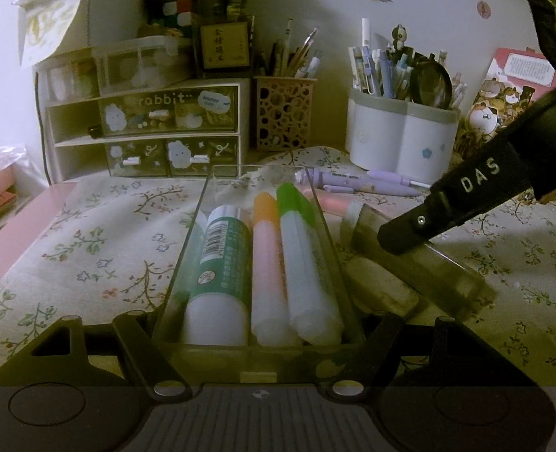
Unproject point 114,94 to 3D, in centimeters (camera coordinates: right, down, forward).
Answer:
(-15.5, -12.8, 24.0)

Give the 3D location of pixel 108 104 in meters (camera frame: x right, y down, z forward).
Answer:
(-0.170, -0.125, 0.254)

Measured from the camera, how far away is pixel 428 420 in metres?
0.046

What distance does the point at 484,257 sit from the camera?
20.9 cm

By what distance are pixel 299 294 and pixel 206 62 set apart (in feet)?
1.021

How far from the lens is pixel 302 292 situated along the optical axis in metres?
0.116

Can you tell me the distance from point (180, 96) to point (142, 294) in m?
0.188

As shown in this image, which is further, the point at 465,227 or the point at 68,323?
the point at 465,227

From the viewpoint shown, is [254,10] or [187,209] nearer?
[187,209]

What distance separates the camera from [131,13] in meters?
0.240

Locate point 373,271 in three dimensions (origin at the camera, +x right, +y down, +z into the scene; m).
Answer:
(0.060, 0.028, 0.180)

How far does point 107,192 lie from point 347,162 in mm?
273

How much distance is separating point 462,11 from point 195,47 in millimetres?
418

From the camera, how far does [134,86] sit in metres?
0.241

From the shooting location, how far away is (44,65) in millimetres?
202

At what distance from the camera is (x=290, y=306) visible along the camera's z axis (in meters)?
0.115

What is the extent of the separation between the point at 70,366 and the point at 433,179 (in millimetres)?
360

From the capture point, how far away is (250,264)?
0.155 m

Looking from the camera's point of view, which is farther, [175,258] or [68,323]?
[175,258]

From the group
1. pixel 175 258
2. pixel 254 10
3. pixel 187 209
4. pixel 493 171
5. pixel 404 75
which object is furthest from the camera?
pixel 254 10

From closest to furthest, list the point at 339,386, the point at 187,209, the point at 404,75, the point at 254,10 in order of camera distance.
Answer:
the point at 339,386, the point at 187,209, the point at 404,75, the point at 254,10

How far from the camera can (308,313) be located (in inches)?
4.27

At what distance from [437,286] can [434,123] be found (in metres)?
0.206
